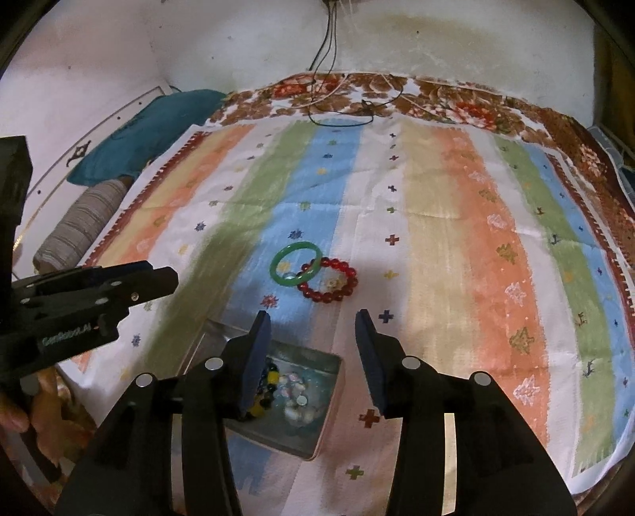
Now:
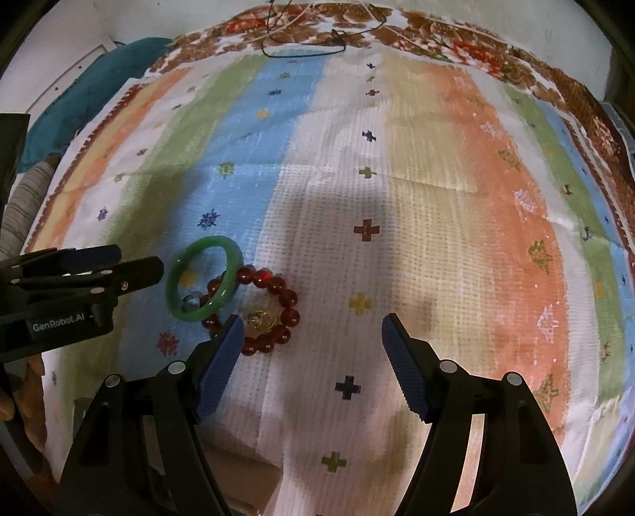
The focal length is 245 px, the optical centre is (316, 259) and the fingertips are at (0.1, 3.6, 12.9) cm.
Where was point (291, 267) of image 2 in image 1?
[351, 258]
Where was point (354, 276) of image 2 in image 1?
[386, 262]
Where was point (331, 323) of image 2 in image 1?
[375, 284]
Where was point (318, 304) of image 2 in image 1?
[367, 275]
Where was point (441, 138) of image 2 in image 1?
[438, 186]
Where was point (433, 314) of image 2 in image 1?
[432, 282]
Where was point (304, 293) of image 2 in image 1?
[359, 270]
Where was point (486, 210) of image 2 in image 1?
[465, 228]
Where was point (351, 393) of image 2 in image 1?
[388, 319]
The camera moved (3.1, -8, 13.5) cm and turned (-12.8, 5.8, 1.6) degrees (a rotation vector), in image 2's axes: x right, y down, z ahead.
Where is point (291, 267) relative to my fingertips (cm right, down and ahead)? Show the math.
Match in image 1: (351, 258)
Lens distortion: small
Corrected for the turn = (351, 258) rotated by (12.8, -5.8, -1.6) degrees = (326, 202)
Shift in y = 202 − 267 = -65 px
Pixels from centre = 202 − 259 = -57 px
Depth = (focal length × move down − pixels from centre × move ahead) / shift = (245 × (-8) − (-57) × 13.5) / (-65) = (-1960 − (-769.5)) / (-65) = -1190.5 / (-65) = 18.3 cm
Right of the camera = (x − centre x) × depth / focal length = (291 − 316) × 18.3 / 245 = -1.9 cm
Down from the camera = (y − centre y) × depth / focal length = (267 − 259) × 18.3 / 245 = 0.6 cm
From the fingertips = (right, down, depth) − fingertips = (-1.9, 0.6, 18.3) − (0.1, 3.6, 12.9) = (-2.0, -3.0, 5.4) cm
Is that point where the fingertips would close? no
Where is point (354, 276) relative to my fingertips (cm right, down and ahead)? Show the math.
Match in image 1: (386, 262)
Lens distortion: small
Corrected for the turn = (386, 262) rotated by (12.8, -5.8, -1.6) degrees = (360, 205)
Shift in y = 205 − 276 = -71 px
Pixels from centre = 205 − 259 = -54 px
Depth = (focal length × move down − pixels from centre × move ahead) / shift = (245 × (-8) − (-54) × 13.5) / (-71) = (-1960 − (-729)) / (-71) = -1231 / (-71) = 17.3 cm
Right of the camera = (x − centre x) × depth / focal length = (354 − 316) × 17.3 / 245 = 2.7 cm
Down from the camera = (y − centre y) × depth / focal length = (276 − 259) × 17.3 / 245 = 1.2 cm
From the fingertips = (right, down, depth) − fingertips = (2.7, 1.2, 17.3) − (0.1, 3.6, 12.9) = (2.6, -2.4, 4.4) cm
Is that point where the fingertips would close? no
